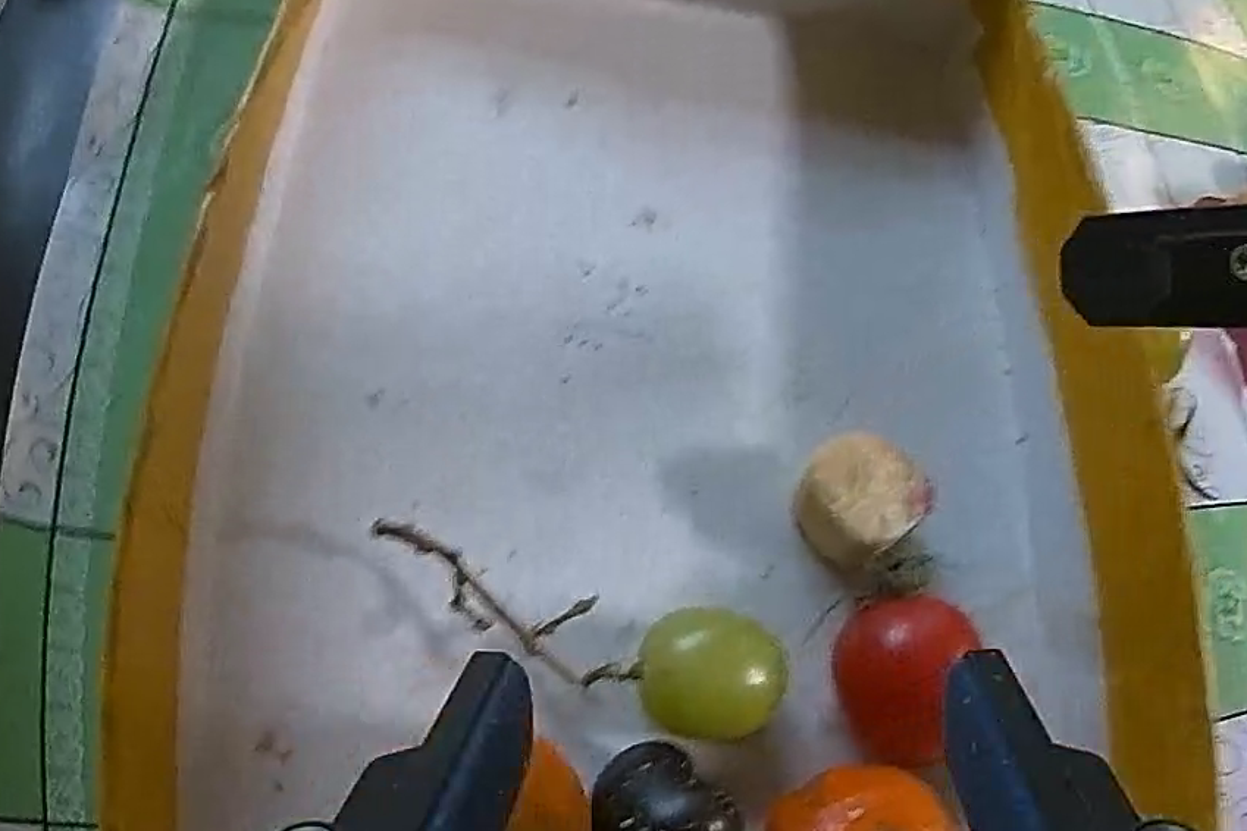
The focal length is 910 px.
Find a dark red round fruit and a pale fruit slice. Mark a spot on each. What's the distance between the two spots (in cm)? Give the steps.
Dark red round fruit: at (890, 664), depth ≈ 16.5 cm
Pale fruit slice: at (865, 491), depth ≈ 18.3 cm
Gap in the image plane ≈ 3.2 cm
Depth gap = 18.3 - 16.5 = 1.8 cm
Total distance = sqrt(gap in the image plane^2 + depth gap^2) = sqrt(3.2^2 + 1.8^2) = 3.7 cm
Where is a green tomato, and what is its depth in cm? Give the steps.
Position in the image: (710, 664)
Edges: (639, 666), (785, 681)
Size in the image = sqrt((785 - 639)^2 + (681 - 666)^2) = 147 px
Physical size ≈ 2.7 cm
Distance = focal length * physical size / size in the image = 910 * 2.7 / 147 = 16.7 cm
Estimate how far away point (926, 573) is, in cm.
19.8
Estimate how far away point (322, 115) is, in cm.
19.3
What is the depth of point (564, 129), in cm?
21.2
